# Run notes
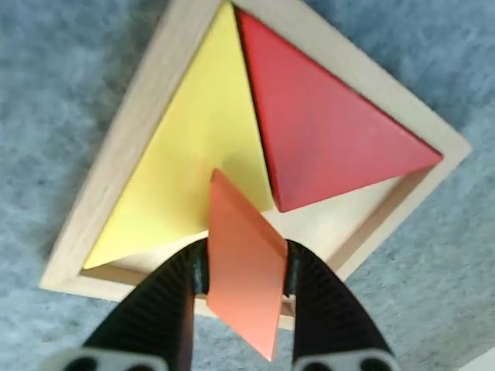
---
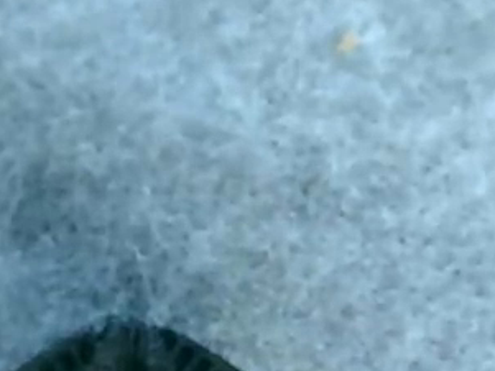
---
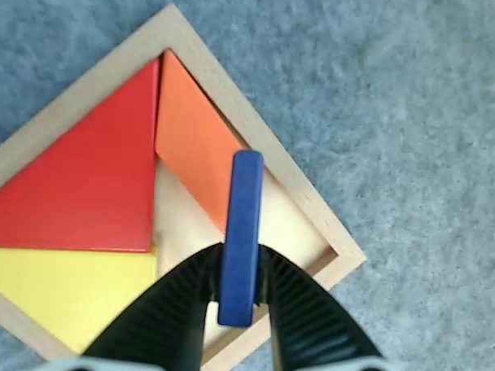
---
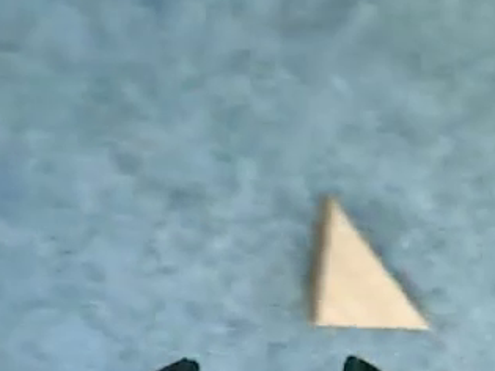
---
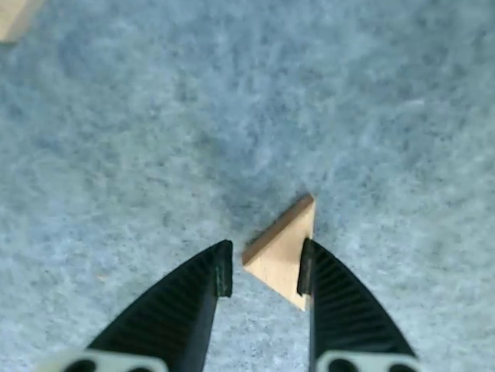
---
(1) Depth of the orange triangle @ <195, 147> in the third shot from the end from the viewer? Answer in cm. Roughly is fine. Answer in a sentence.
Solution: I'd say 13 centimetres.
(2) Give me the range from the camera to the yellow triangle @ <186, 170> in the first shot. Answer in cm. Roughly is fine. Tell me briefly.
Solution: Around 11 centimetres.
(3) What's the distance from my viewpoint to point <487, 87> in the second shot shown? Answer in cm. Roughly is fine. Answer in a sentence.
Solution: I'd estimate 13 centimetres.
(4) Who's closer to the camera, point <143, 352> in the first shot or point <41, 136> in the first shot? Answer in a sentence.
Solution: Pretty sure it's point <143, 352> in the first shot.
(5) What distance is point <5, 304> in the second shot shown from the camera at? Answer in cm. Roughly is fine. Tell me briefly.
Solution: Depth: 12 centimetres.
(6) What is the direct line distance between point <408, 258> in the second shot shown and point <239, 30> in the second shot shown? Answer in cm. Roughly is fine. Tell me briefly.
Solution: Approximately 5 centimetres.
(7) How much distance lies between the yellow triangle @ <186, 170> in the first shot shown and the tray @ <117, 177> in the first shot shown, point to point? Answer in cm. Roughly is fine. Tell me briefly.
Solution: 2 centimetres or so.
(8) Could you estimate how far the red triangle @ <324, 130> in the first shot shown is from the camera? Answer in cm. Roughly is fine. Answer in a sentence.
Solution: It's about 11 centimetres away.
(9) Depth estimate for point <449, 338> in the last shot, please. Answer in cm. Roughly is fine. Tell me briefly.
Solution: 15 centimetres or so.
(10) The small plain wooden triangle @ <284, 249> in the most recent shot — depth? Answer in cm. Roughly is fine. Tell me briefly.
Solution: Depth: 13 centimetres.
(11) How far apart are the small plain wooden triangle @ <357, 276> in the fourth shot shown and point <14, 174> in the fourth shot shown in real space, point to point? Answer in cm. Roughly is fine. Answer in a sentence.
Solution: The distance is about 9 centimetres.
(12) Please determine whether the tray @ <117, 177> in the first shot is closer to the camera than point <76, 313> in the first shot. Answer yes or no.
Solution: Yes.
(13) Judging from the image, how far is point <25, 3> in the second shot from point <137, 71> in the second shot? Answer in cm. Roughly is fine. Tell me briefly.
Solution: Roughly 2 centimetres.
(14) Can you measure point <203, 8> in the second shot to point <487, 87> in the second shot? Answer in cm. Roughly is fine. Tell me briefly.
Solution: About 5 centimetres apart.
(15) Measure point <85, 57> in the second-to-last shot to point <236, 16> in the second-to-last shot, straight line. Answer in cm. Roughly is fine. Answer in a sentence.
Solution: That's roughly 4 centimetres.
